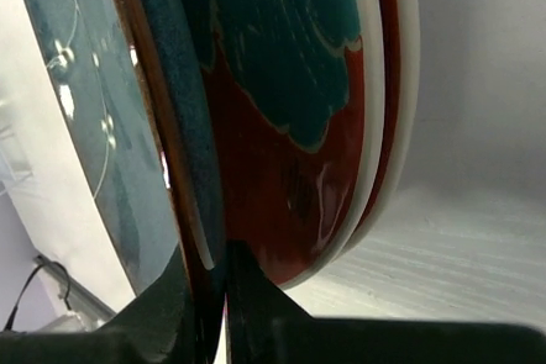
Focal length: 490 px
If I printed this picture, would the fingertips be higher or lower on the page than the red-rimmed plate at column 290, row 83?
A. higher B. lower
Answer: B. lower
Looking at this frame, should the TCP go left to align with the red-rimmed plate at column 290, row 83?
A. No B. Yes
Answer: A. No
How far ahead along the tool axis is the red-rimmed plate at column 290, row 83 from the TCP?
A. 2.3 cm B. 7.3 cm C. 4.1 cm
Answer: A. 2.3 cm
